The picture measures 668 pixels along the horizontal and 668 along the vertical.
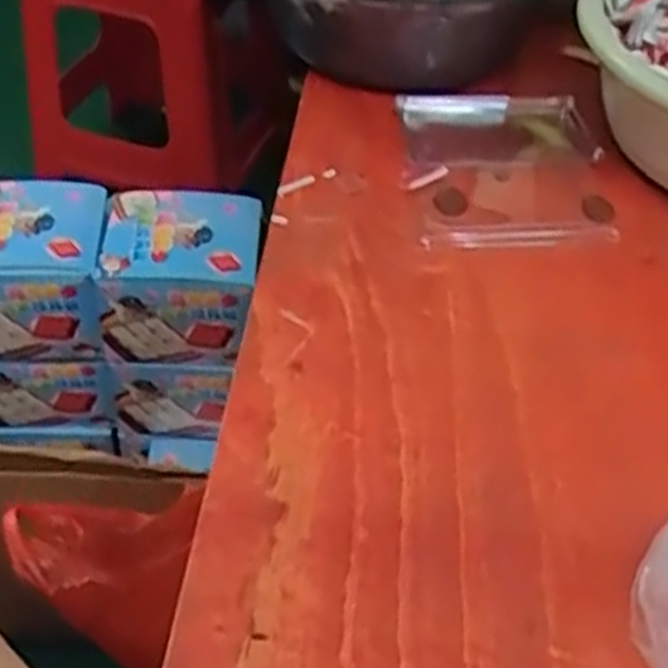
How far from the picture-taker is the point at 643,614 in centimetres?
37.3

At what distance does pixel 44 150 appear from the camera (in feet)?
4.971

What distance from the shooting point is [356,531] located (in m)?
0.437

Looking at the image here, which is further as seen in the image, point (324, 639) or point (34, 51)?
point (34, 51)

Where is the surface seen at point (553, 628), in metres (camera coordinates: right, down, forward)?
(0.097, 0.130, 0.406)

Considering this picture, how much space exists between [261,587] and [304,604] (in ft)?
0.069

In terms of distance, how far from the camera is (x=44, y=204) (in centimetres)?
101.0

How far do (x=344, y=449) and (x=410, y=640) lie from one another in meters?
0.109

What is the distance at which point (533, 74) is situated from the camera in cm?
68.6

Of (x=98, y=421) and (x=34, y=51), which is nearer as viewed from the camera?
(x=98, y=421)

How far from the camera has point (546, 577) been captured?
42.3cm

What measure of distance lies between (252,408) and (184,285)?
49.6cm

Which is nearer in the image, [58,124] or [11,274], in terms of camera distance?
[11,274]

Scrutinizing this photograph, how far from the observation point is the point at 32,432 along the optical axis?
43.75 inches

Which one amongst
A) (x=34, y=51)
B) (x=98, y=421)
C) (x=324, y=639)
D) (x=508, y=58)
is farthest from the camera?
(x=34, y=51)

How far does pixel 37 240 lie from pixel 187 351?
195 mm

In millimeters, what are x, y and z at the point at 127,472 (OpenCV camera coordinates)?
(-185, 124, 834)

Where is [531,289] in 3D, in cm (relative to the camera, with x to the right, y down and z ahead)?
(12.4, -2.8, 57.3)

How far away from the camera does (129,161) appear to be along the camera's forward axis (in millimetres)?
1440

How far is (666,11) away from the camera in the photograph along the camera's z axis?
0.612 m

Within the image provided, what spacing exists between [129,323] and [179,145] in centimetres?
50.2

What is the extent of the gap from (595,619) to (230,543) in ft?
0.554

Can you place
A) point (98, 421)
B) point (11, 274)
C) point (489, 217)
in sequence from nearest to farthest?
point (489, 217), point (11, 274), point (98, 421)
